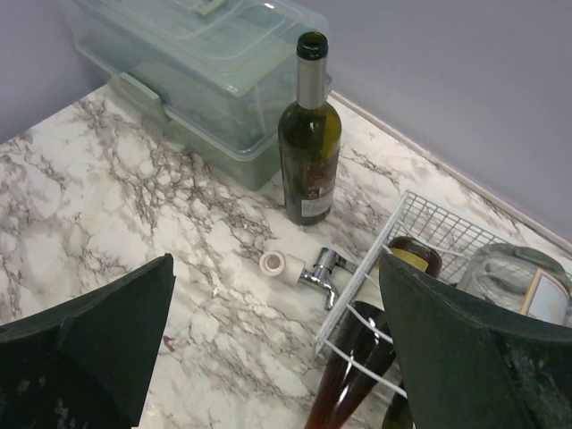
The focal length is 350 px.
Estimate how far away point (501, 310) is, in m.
0.085
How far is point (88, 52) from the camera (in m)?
0.588
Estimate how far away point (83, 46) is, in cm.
59.4
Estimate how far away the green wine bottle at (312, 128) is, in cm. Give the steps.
Actual size ≈ 7.2 cm
Opposite edges: (278, 128), (341, 128)
Apparent size = 341 - 278 = 63 px
Distance = focal length · actual size / apparent size = 350 · 7.2 / 63 = 40.0 cm
